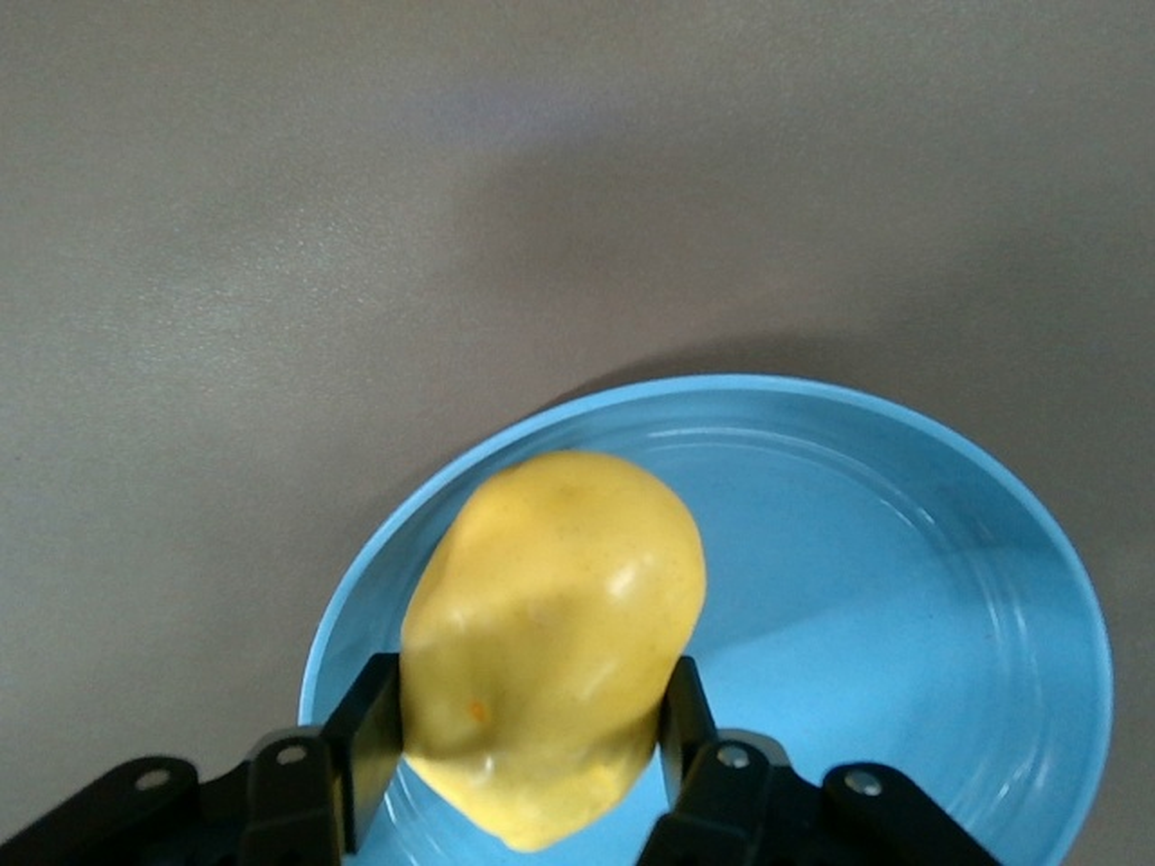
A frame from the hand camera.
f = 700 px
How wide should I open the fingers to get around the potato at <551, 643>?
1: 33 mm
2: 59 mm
2
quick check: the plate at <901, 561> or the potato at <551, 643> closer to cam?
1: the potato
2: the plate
1
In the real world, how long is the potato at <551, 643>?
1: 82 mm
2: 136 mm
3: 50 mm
1
